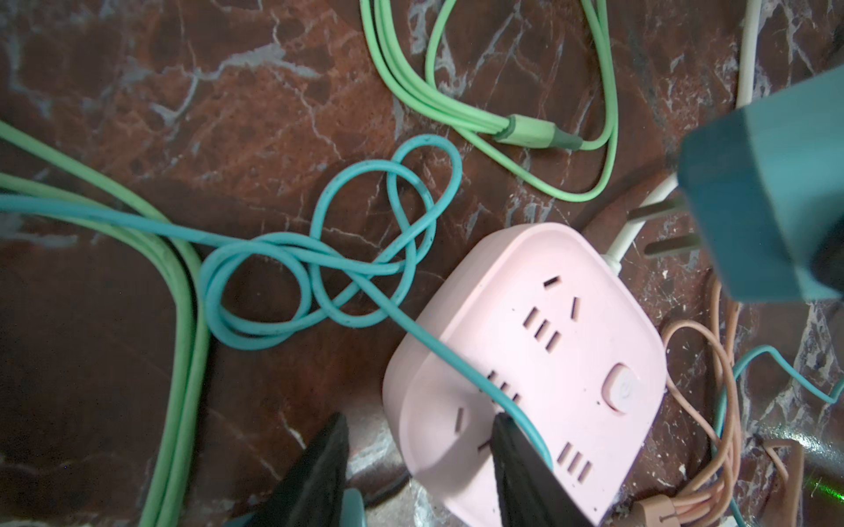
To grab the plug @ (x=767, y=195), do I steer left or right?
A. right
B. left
A.
